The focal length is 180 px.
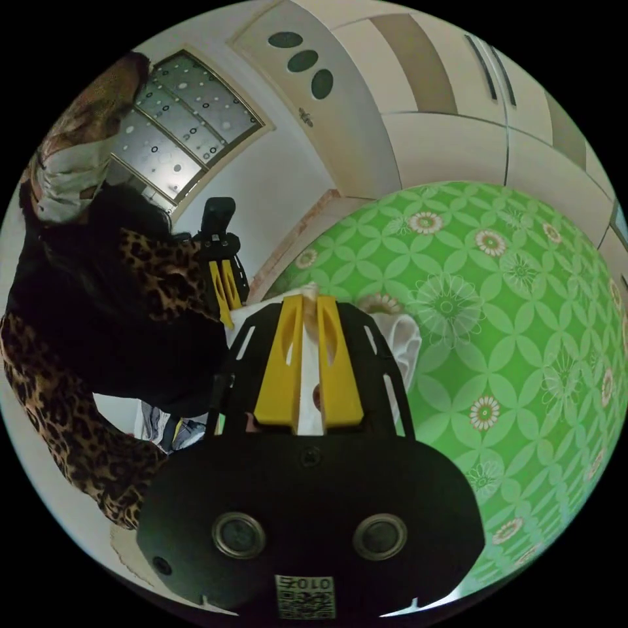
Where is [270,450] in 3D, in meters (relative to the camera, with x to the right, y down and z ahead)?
(-0.013, 0.039, 0.045)

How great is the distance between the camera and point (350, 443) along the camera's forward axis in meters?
0.047

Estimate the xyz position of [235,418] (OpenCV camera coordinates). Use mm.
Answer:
(-29, 36, 57)

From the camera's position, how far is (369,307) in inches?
11.63

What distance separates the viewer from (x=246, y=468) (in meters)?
0.040

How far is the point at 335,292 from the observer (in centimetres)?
34.2

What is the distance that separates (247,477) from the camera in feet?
0.126

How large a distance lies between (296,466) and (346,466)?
14 mm

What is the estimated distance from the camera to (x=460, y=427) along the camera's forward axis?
0.167 metres

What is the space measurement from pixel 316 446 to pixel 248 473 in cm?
2.2

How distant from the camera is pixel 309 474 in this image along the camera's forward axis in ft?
0.132

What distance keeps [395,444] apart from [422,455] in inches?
0.42

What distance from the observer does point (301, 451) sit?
4.6 centimetres

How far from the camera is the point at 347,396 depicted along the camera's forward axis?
6.6 centimetres

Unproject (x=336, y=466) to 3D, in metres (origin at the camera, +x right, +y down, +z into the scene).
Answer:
(0.006, 0.042, 0.042)
